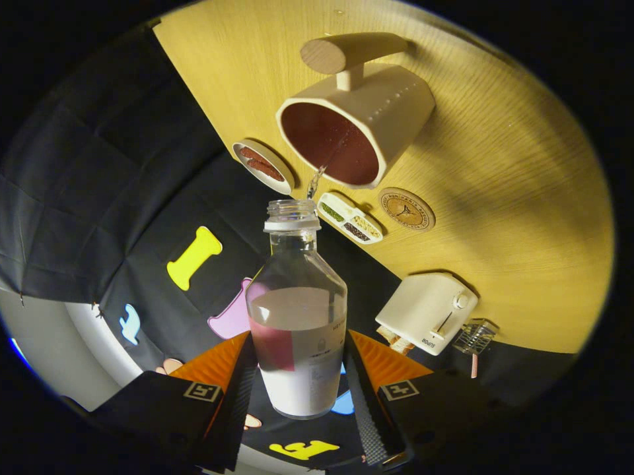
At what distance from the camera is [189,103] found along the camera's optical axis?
2.216ft

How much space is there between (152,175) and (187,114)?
38.2 centimetres

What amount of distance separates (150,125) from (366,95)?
3.369ft

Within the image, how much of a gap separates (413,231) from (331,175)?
26.4 centimetres

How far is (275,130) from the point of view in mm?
355

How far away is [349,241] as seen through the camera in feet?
2.528

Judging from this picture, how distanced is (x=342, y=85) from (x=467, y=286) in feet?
1.512

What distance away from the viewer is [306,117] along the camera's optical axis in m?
0.137

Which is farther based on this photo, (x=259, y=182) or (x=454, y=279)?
(x=259, y=182)

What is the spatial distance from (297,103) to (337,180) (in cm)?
7.6

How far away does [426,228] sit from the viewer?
32.8cm

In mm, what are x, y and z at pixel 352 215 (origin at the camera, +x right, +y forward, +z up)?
(76, 448, 53)

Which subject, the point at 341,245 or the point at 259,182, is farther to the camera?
the point at 259,182

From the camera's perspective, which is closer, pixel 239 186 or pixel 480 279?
pixel 480 279

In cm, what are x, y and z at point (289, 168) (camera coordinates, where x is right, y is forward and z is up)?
(-6.3, 48.8, 18.8)

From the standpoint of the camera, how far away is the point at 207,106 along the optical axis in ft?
1.280

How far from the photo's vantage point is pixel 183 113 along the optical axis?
696mm

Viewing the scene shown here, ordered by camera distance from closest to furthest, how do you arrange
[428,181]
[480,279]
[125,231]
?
[428,181] → [480,279] → [125,231]

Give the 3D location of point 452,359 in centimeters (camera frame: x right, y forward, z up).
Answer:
(53.1, 57.5, -52.5)

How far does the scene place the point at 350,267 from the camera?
29.29 inches

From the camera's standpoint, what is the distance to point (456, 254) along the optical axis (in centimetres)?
32.1

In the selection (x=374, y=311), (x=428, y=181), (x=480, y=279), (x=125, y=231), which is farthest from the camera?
(x=125, y=231)

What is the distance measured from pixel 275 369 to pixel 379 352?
6.3cm
